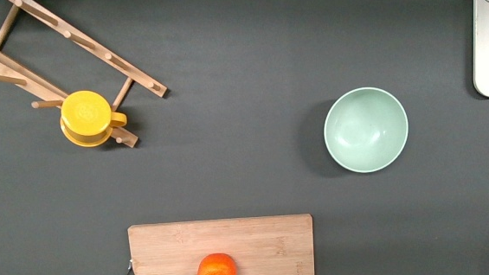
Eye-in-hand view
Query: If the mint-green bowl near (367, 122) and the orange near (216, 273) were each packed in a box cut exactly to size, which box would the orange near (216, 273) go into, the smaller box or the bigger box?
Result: The smaller box.
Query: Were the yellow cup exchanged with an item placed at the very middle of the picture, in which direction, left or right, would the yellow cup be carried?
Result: Right.
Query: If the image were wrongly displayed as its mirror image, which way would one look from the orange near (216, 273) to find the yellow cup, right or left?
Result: Right.
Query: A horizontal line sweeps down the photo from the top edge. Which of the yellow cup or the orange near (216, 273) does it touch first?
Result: The yellow cup.
